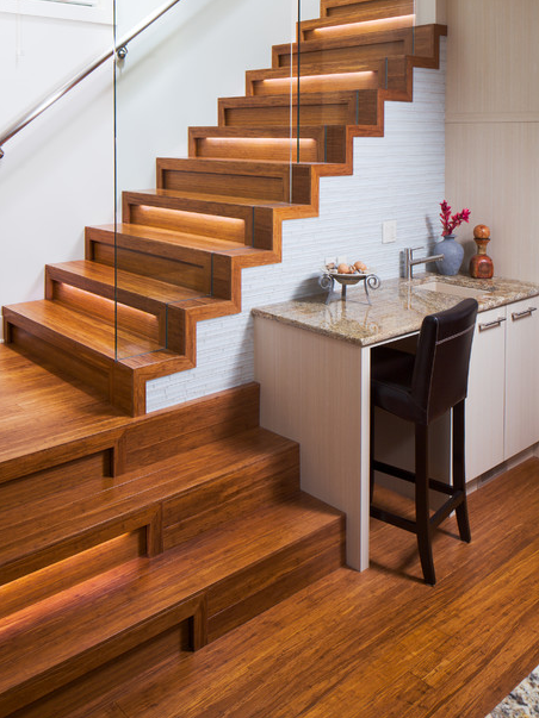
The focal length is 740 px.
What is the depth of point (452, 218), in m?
3.719
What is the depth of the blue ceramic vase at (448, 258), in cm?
367.0
